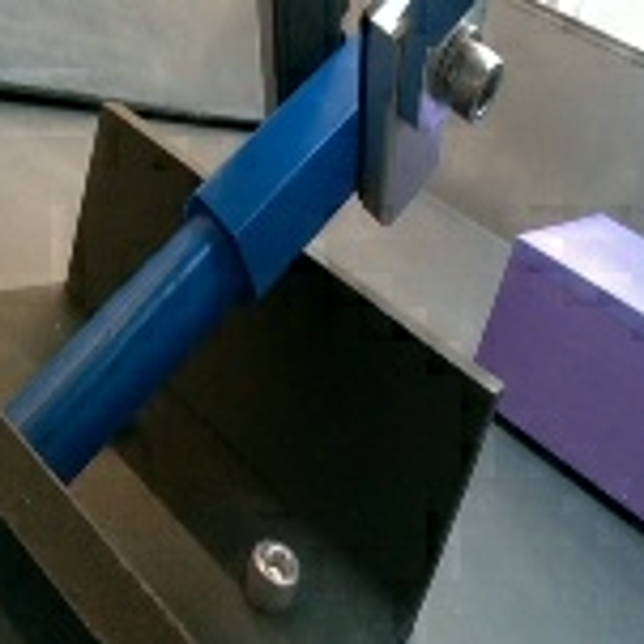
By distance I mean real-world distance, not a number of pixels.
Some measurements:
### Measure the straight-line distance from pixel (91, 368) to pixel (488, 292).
around 323 mm

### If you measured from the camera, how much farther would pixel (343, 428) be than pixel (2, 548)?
around 26 mm

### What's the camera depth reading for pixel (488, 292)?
around 405 mm

